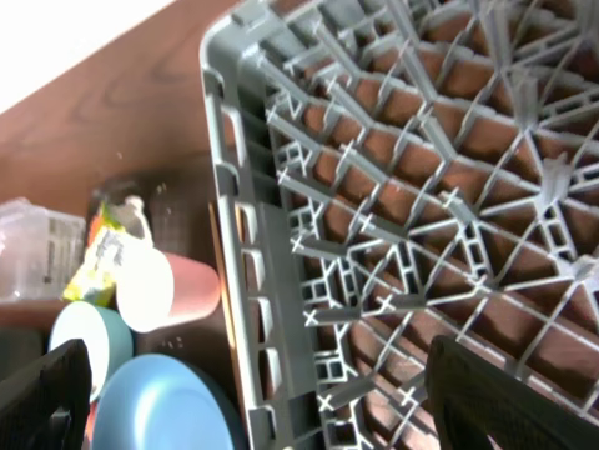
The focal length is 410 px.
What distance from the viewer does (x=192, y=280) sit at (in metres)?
0.381

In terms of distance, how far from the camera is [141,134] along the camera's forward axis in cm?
54.1

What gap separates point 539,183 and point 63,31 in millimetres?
664

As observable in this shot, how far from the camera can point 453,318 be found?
310 millimetres

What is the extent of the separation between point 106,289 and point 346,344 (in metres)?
0.317

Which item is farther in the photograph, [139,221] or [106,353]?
[139,221]

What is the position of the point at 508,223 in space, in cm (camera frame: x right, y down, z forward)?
(14.7, -0.1, 30.1)

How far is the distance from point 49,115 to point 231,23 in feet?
1.664

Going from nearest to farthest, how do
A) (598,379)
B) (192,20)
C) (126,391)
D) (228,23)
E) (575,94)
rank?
(598,379) → (575,94) → (228,23) → (126,391) → (192,20)

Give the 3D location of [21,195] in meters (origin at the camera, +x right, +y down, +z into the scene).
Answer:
(-0.502, -0.053, 0.684)

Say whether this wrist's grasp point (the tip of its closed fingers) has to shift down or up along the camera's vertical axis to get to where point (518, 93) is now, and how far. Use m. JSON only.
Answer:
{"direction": "up", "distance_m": 0.110}

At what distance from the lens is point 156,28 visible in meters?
0.561

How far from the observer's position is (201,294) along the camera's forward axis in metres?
0.392

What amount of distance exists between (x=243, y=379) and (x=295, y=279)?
0.106m

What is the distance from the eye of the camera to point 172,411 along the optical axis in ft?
1.409

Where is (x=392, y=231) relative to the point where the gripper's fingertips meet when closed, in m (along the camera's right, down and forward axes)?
(0.078, -0.029, 0.217)

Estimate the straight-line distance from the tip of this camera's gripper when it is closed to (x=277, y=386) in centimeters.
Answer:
22.6

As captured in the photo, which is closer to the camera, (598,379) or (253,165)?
(598,379)

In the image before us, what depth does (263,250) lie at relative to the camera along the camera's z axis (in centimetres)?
34.0

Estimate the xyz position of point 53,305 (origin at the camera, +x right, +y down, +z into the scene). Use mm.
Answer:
(-375, 123, 581)

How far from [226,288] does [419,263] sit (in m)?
0.198

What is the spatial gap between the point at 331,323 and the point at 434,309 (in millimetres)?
83

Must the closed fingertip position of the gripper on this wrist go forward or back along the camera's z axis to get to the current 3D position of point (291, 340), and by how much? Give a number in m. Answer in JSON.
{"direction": "forward", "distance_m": 0.237}

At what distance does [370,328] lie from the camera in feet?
1.090

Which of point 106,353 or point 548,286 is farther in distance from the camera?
point 106,353

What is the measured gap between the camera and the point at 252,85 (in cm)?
40.7

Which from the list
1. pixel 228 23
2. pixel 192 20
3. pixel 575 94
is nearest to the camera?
pixel 575 94
